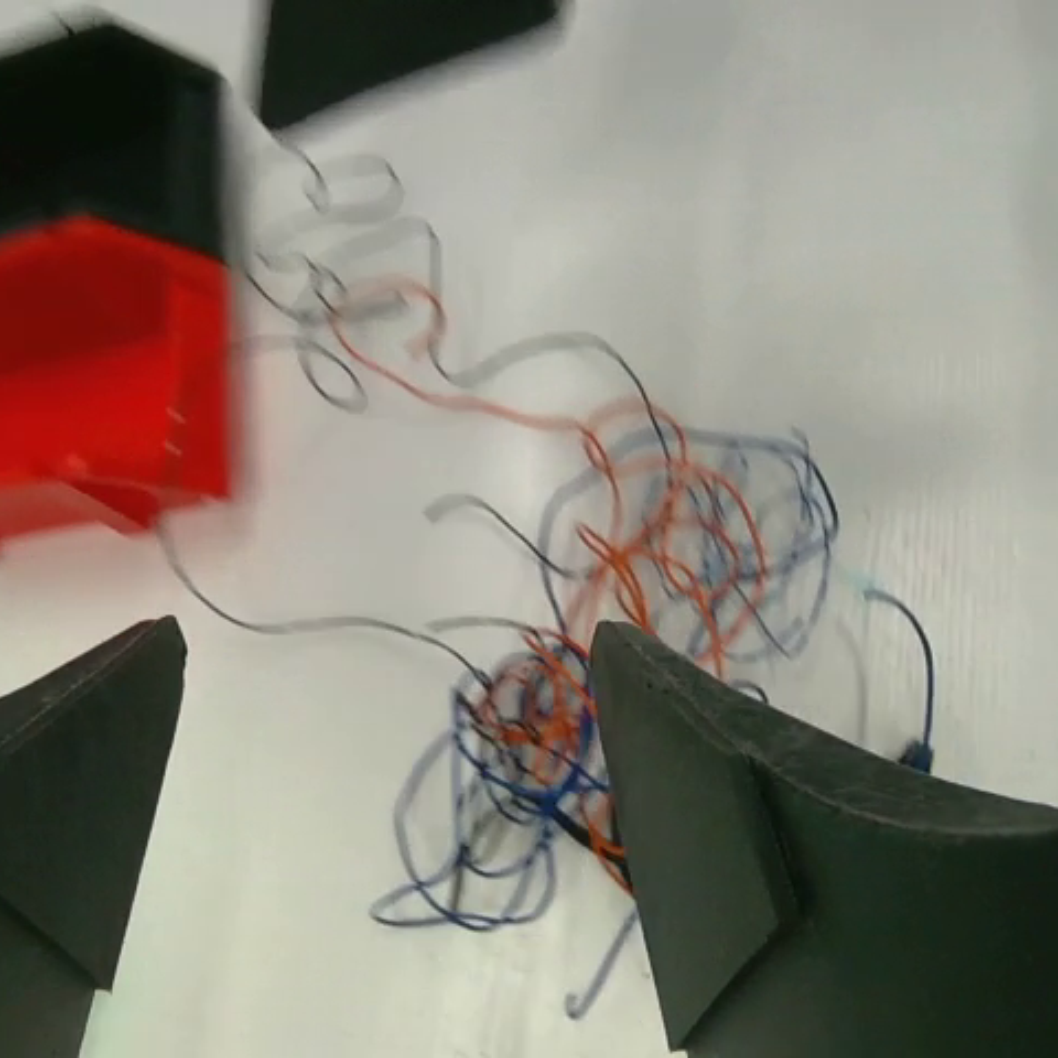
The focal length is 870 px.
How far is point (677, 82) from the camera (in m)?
0.406
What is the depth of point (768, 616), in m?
0.326
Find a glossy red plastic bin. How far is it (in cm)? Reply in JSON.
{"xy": [31, 380], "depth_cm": 45.1}
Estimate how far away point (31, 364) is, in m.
0.453
